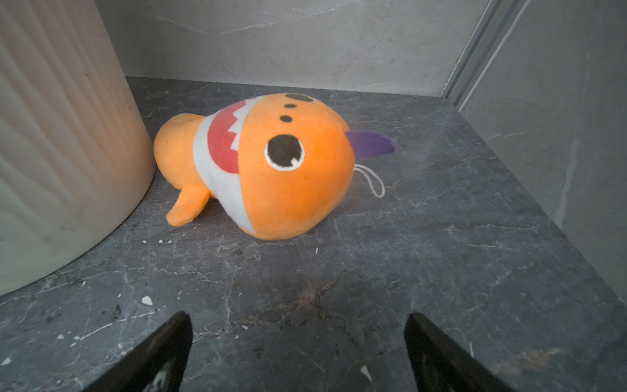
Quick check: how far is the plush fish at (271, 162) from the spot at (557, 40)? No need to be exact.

Straight line: 0.42 metres.

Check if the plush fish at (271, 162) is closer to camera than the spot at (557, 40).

yep

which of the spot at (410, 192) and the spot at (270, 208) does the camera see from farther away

The more distant is the spot at (410, 192).

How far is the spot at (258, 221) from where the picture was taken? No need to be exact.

Roughly 0.14 metres from the viewpoint.

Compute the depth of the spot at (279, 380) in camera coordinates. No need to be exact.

0.14 metres from the camera.

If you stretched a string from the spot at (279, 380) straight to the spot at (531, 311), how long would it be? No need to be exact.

It's about 0.20 metres.

